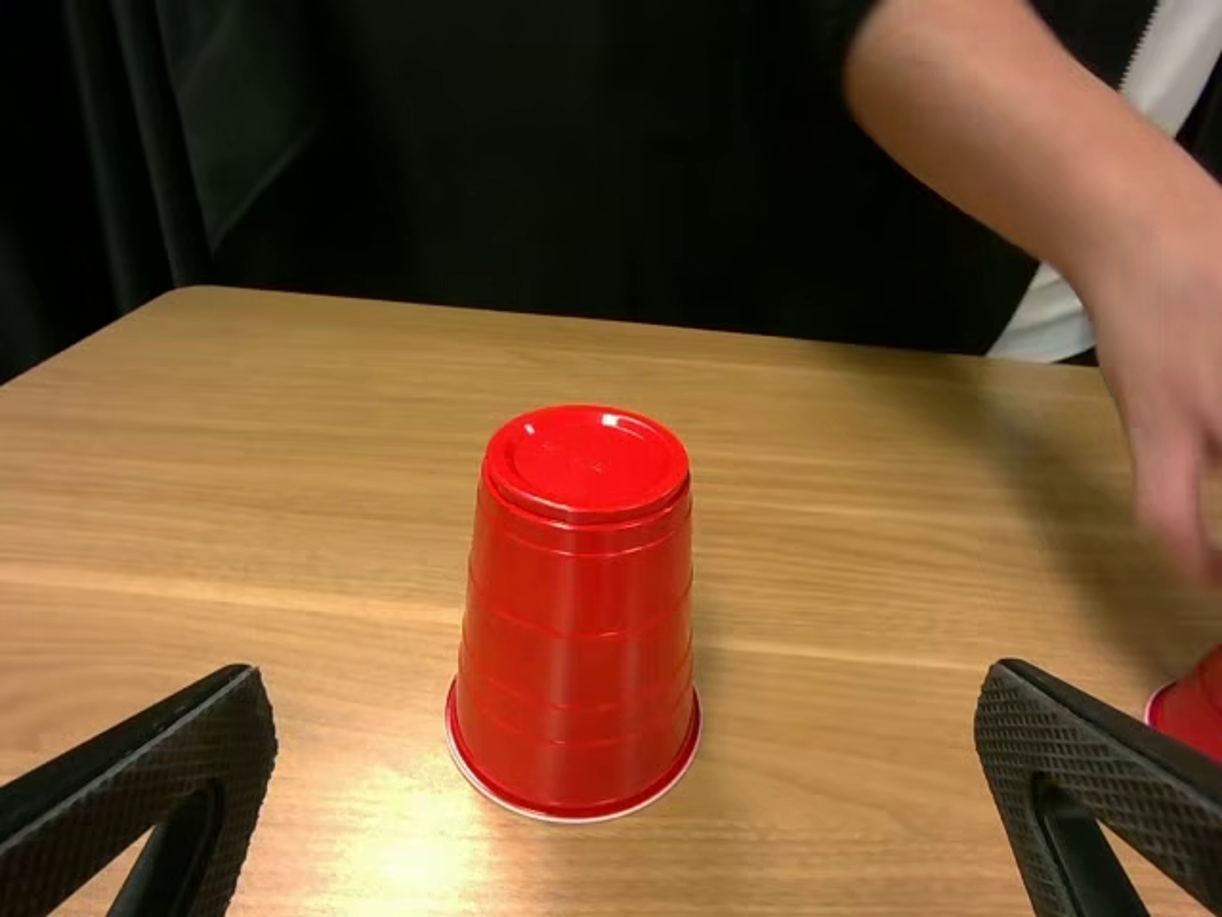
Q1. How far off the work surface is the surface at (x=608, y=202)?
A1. 81 mm

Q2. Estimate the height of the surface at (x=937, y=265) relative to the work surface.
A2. 59 mm

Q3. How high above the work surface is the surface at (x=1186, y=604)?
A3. 0 mm

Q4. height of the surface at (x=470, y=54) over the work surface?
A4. 185 mm

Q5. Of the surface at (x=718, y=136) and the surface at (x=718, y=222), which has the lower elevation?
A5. the surface at (x=718, y=222)

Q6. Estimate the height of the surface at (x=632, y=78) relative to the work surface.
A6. 178 mm

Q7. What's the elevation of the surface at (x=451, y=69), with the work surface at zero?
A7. 174 mm

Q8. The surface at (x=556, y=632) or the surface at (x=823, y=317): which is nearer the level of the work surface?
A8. the surface at (x=823, y=317)

